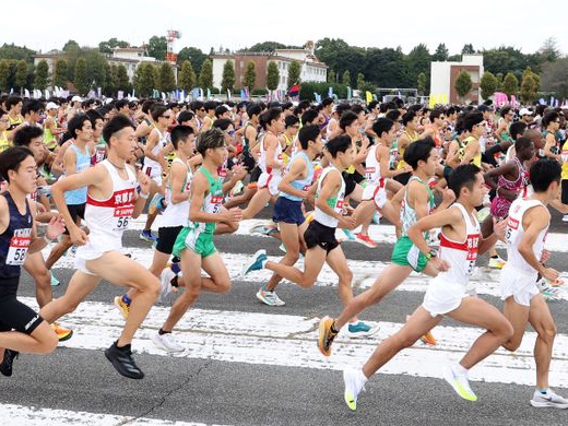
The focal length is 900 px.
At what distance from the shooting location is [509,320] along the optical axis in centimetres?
680

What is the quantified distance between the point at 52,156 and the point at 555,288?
7477 millimetres

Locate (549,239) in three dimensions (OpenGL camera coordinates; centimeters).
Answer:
(391, -39, -1382)

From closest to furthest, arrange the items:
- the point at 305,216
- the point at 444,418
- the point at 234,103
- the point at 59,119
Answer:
1. the point at 444,418
2. the point at 305,216
3. the point at 59,119
4. the point at 234,103

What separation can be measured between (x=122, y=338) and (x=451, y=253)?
8.33 feet

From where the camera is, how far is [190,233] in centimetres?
793

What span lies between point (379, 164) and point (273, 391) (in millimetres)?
5524

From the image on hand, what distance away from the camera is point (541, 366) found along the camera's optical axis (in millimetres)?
6575

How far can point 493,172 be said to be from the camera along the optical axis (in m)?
10.8

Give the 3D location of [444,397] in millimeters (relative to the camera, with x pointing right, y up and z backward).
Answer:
(1157, -1342, -6743)

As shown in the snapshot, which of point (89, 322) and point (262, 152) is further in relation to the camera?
point (262, 152)

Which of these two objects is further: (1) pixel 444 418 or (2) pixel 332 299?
(2) pixel 332 299

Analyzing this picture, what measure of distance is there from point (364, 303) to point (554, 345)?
180 cm

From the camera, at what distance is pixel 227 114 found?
21.3 meters

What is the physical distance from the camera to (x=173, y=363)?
7366mm

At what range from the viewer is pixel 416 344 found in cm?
813

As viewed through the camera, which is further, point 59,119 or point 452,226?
point 59,119

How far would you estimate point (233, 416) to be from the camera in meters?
6.16

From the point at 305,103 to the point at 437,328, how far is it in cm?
1906

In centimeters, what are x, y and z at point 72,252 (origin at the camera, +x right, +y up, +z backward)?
(-279, -53, -1174)

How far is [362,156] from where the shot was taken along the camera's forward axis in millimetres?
13081

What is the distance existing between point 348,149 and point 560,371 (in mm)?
2891

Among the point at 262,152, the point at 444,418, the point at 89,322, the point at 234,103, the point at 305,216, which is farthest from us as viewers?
the point at 234,103
